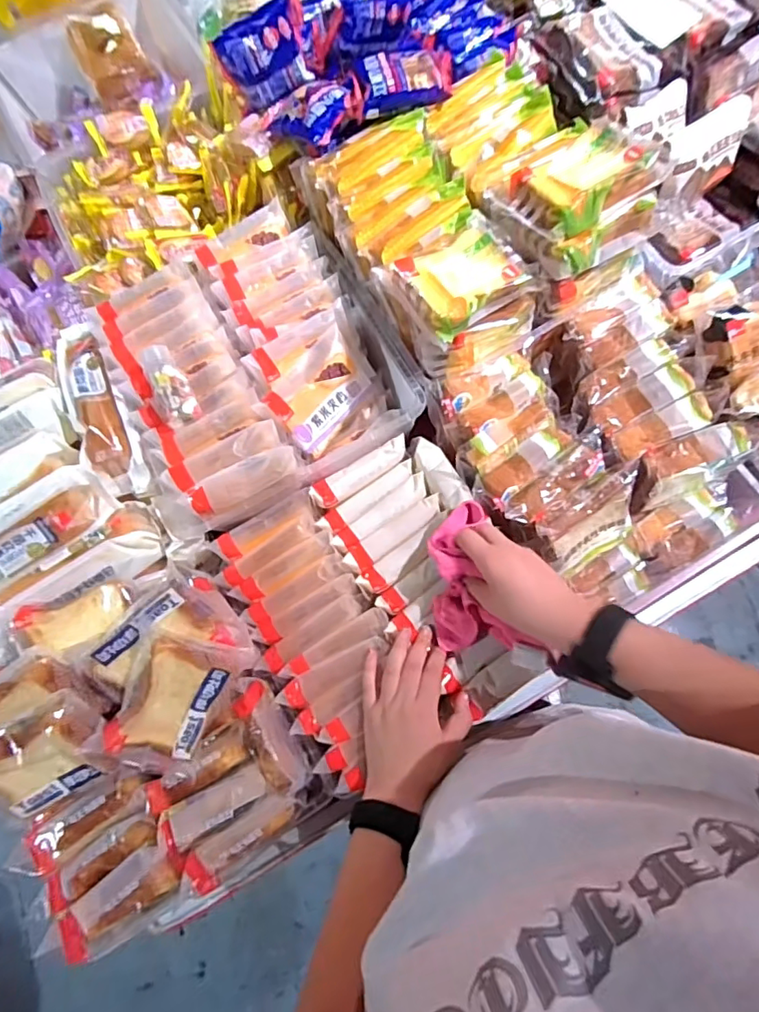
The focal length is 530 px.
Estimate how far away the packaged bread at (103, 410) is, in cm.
63.4
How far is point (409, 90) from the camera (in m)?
0.59
